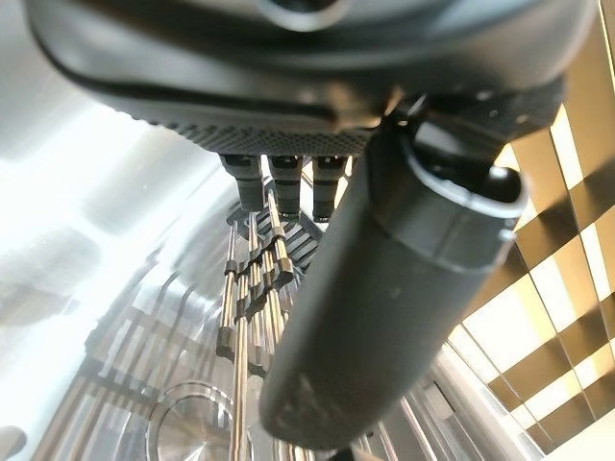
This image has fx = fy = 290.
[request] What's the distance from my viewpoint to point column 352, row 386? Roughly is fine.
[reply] Roughly 6 cm.
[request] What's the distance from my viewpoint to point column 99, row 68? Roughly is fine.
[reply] Roughly 5 cm.
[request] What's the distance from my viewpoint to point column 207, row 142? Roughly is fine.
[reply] Roughly 8 cm.
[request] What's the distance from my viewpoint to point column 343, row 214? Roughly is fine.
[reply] Roughly 6 cm.
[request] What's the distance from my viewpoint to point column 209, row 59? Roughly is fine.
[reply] Roughly 5 cm.
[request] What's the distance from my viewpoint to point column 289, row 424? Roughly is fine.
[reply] Roughly 7 cm.
